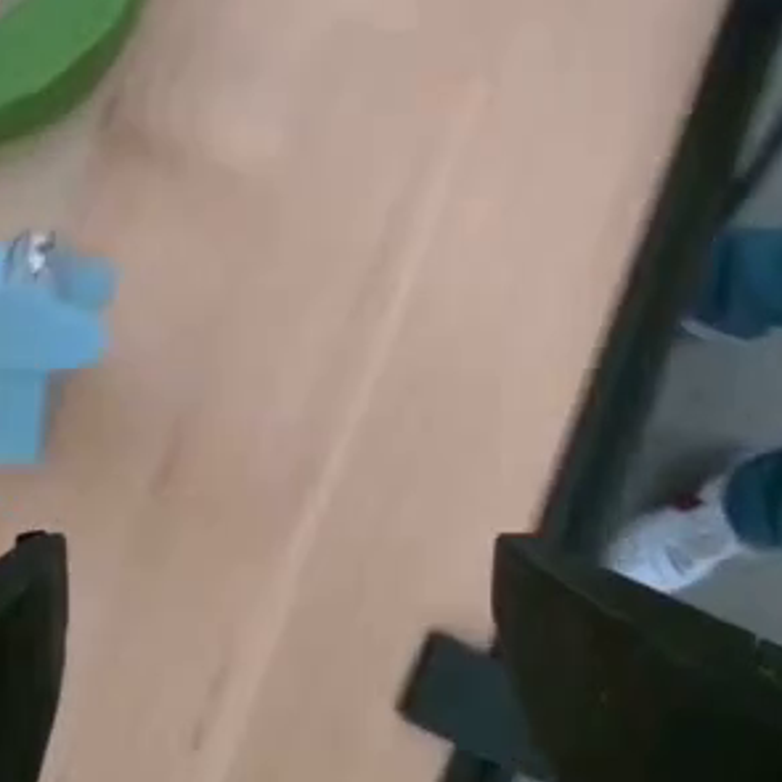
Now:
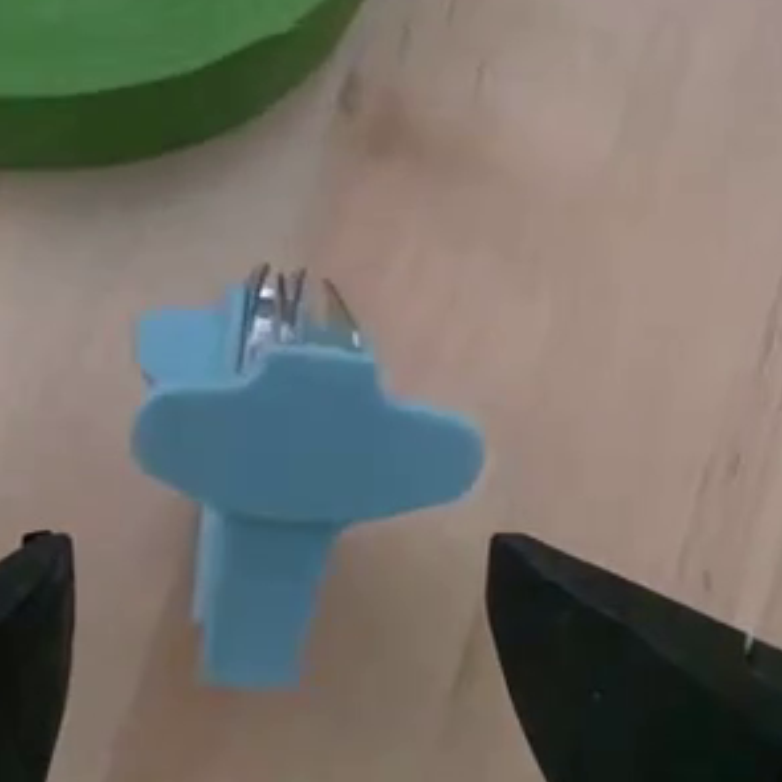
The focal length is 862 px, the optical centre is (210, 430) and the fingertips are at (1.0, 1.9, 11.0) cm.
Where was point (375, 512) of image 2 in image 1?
[60, 366]
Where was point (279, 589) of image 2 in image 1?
[22, 414]
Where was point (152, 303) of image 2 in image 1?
out of view
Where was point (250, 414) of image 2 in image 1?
out of view
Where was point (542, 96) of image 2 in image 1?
[236, 117]
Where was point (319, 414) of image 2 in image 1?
[24, 318]
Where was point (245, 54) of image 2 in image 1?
[12, 104]
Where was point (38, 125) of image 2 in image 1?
out of view
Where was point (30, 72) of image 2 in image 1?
out of view
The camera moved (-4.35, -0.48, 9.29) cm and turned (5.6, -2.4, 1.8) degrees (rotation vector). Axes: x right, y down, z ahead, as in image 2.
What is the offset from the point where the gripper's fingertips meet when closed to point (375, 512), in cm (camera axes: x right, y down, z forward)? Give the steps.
In image 1: (60, 366)
Lens distortion: small
Without the rotation = (60, 366) rotated by (-5.6, 2.4, -1.8) degrees = (97, 455)
Shift in x = 97 - 375 = -278 px
Pixels from centre = 97 - 210 = -113 px
Depth = (focal length · move right - pixels from centre · move ahead) / shift = (862 · (-4.35) - (-113) · 9.29) / (-278) = (-3749.7 - (-1049.77)) / (-278) = -2699.93 / (-278) = 9.7 cm
Right of the camera = (x - centre x) · depth / focal length = (375 - 210) · 9.7 / 862 = 1.9 cm
Down from the camera = (y - centre y) · depth / focal length = (512 - 430) · 9.7 / 862 = 0.9 cm
Offset = (right, down, depth) - fingertips = (1.9, 0.9, 9.7) - (1.0, 1.9, 11.0) = (0.9, -1.0, -1.3) cm
Between the fingers? maybe
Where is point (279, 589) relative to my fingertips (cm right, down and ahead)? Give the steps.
In image 1: (22, 414)
Lens distortion: small
Without the rotation = (22, 414) rotated by (-5.6, 2.4, -1.8) degrees = (60, 504)
Shift in x = 60 - 279 = -219 px
Pixels from centre = 60 - 210 = -150 px
Depth = (focal length · move right - pixels from centre · move ahead) / shift = (862 · (-4.35) - (-150) · 9.29) / (-219) = (-3749.7 - (-1393.5)) / (-219) = -2356.2 / (-219) = 10.8 cm
Right of the camera = (x - centre x) · depth / focal length = (279 - 210) · 10.8 / 862 = 0.9 cm
Down from the camera = (y - centre y) · depth / focal length = (589 - 430) · 10.8 / 862 = 2.0 cm
Offset = (right, down, depth) - fingertips = (0.9, 2.0, 10.8) - (1.0, 1.9, 11.0) = (-0.1, 0.1, -0.2) cm
Between the fingers? yes
